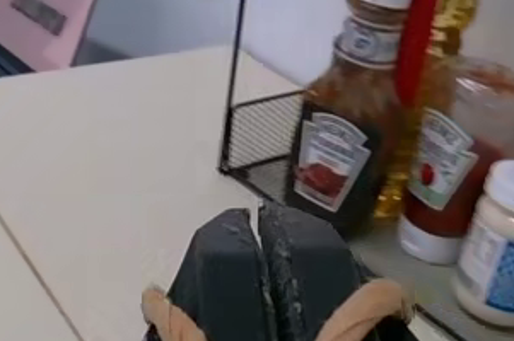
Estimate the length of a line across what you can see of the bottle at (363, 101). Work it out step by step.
Actual size ≈ 7.1 cm
Edges: (307, 89), (400, 110)
Apparent size = √((400 − 307)² + (110 − 89)²) = 95 px
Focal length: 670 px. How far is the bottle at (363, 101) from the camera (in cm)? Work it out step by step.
Depth = focal length × actual size ÷ apparent size = 670 × 7.1 ÷ 95 = 50.1 cm
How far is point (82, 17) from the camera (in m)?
1.031
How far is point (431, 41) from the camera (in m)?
0.492
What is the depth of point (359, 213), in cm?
52.0
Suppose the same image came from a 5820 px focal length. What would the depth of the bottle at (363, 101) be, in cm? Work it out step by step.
Depth = focal length × actual size ÷ apparent size = 5820 × 7.1 ÷ 95 = 435.0 cm
